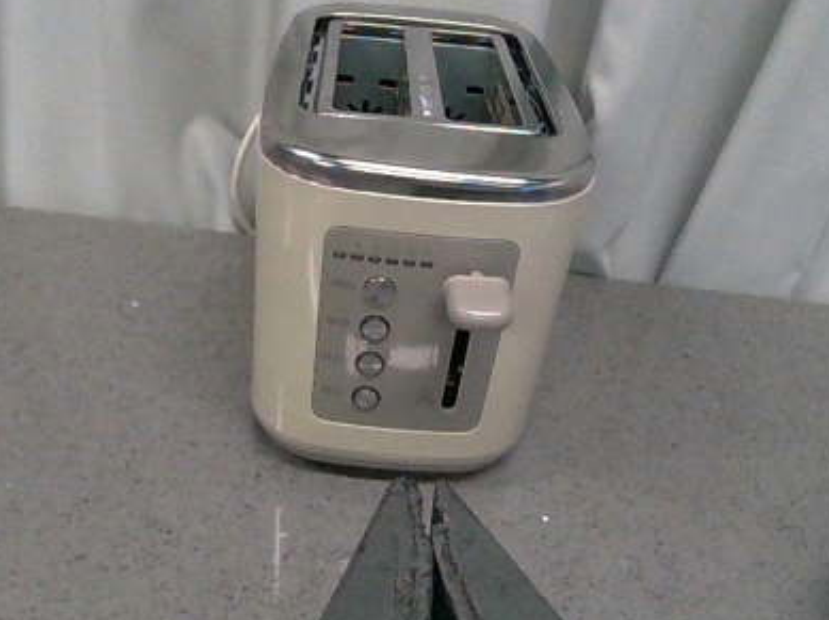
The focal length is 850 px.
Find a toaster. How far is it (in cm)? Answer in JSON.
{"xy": [418, 165], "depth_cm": 34.8}
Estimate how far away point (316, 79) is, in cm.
43.8
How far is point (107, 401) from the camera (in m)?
0.496
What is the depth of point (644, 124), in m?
0.560
